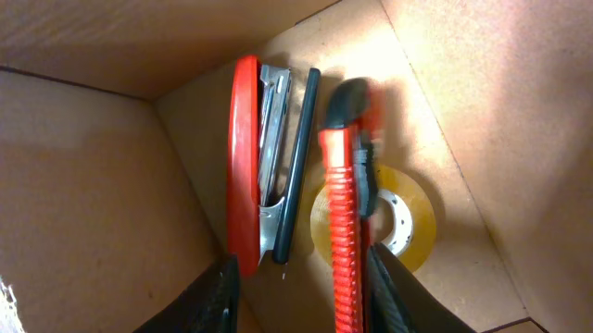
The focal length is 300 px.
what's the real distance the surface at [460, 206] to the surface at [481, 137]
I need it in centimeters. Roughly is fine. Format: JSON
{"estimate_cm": 5}
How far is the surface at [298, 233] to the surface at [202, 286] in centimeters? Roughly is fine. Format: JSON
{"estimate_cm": 9}
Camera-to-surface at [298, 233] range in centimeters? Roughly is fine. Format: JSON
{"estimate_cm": 16}
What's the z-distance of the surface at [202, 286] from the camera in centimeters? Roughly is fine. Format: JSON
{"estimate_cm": 7}
